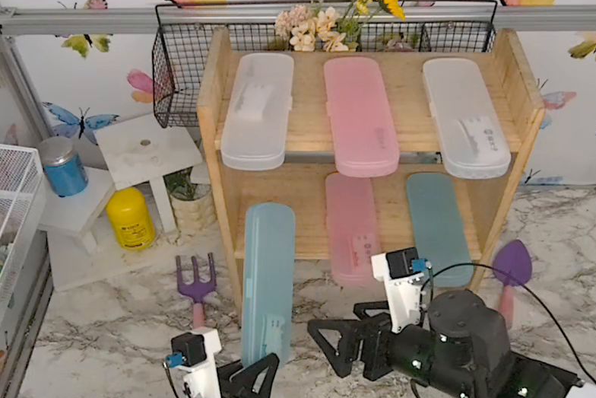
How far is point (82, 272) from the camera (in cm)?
109.0
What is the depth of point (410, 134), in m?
0.698
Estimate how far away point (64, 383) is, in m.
0.959
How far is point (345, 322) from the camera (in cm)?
63.1
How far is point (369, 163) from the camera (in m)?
0.656
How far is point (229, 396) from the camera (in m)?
0.657
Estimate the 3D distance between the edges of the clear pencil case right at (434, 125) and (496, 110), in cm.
7.8
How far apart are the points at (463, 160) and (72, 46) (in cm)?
74.0
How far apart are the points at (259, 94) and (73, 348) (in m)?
0.576
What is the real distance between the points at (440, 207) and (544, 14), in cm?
37.1
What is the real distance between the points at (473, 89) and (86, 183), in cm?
68.0
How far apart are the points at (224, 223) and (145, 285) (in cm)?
35.5
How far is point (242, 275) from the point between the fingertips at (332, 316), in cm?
12.6
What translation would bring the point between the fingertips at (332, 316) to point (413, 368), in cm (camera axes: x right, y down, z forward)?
8.6, 4.4, -9.7
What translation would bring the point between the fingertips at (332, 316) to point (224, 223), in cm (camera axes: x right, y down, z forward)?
-14.9, -12.1, 7.9
